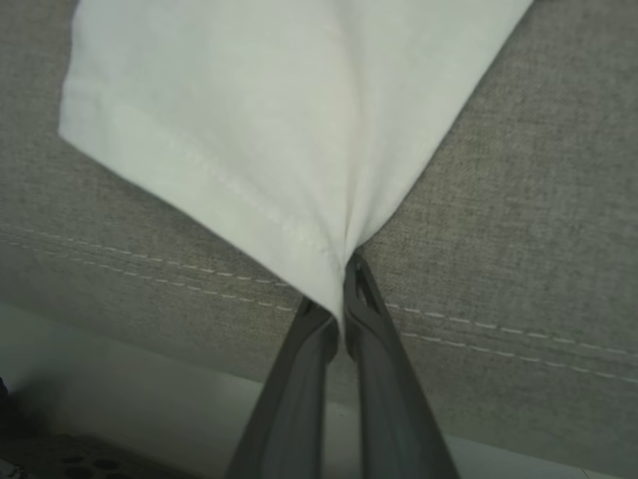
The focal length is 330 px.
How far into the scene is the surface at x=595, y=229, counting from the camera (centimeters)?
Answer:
8.2
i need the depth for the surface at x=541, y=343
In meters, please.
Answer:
0.089
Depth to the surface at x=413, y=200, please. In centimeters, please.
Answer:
9.5
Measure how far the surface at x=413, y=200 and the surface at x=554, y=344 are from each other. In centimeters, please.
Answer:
5.6
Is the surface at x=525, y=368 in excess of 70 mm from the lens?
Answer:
Yes.
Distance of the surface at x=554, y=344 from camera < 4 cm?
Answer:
No.
